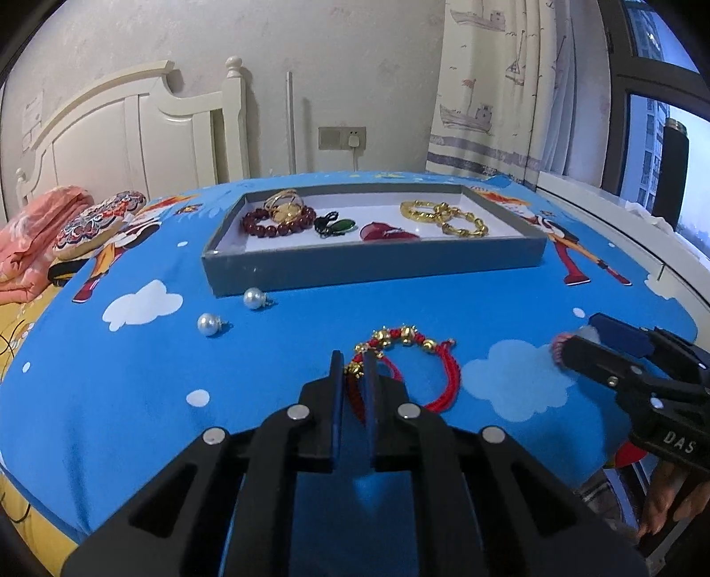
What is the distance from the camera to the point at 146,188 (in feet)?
2.63

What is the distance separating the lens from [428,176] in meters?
0.53

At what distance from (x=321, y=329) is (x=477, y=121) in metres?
0.78

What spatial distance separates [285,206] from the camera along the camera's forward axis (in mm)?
283

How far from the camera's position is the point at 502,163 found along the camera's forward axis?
601mm

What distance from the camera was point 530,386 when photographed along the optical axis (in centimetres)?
11.7

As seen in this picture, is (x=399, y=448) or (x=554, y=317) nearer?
(x=399, y=448)

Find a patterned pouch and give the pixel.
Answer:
(98, 220)

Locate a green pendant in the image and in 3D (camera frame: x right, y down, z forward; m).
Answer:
(337, 227), at (-0.015, -0.062, 0.258)

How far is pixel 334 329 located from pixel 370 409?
78 mm

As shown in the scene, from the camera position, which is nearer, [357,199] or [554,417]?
[554,417]

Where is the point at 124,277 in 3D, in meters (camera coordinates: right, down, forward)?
(-0.232, -0.015, 0.204)

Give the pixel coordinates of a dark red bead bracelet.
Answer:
(277,224)

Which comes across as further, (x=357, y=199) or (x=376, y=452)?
(x=357, y=199)

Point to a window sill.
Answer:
(621, 213)

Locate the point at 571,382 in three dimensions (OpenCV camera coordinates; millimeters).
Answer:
(126, 53, 115)

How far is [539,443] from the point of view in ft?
0.30

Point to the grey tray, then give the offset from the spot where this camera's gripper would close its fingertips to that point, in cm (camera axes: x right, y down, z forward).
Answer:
[373, 266], offset (1.4, -5.3, 5.7)

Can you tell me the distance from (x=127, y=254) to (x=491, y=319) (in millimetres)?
383

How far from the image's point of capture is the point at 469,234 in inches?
9.97

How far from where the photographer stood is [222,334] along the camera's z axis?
0.15 m

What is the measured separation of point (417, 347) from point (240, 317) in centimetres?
10.9
